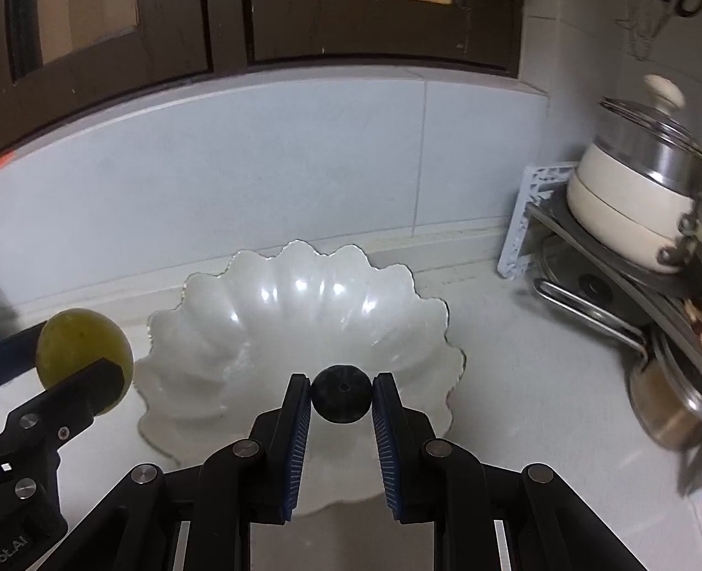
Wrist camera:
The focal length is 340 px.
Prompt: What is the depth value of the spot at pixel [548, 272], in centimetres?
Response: 35.7

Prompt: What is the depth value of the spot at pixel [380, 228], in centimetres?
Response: 40.9

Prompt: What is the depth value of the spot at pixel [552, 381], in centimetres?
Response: 31.3

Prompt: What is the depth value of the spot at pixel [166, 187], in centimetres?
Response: 30.2

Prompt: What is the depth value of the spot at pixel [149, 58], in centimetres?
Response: 26.0

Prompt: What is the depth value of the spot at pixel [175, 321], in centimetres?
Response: 30.6

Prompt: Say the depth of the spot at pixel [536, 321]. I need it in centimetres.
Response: 38.0

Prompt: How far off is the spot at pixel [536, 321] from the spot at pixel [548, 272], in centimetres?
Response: 6.5

